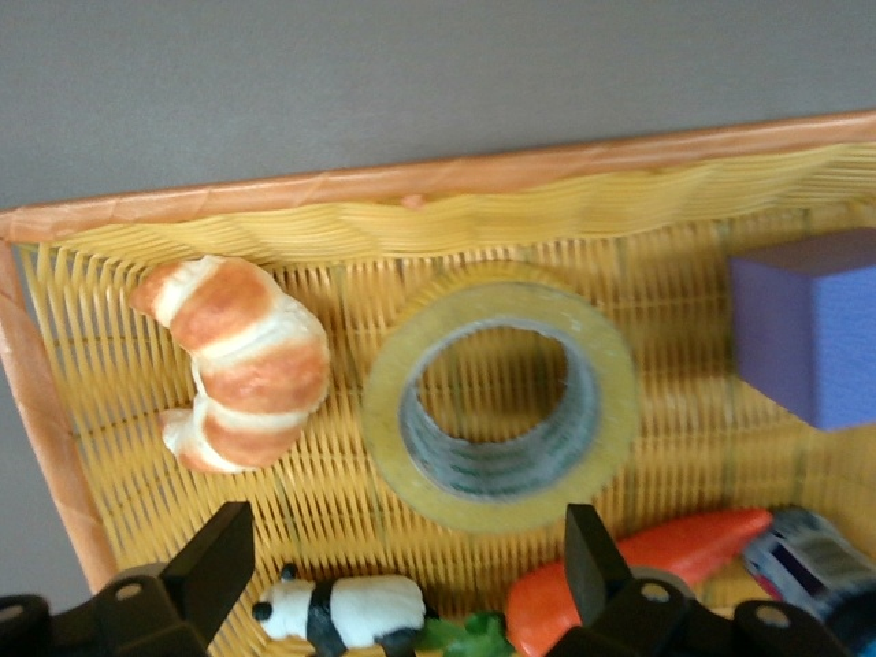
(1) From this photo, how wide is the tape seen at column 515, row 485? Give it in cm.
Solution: I'd put it at 11.0 cm.
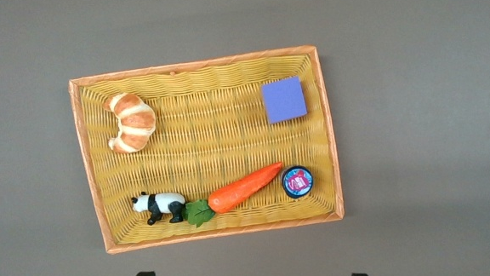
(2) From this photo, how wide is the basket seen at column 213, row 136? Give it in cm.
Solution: I'd put it at 27.8 cm.
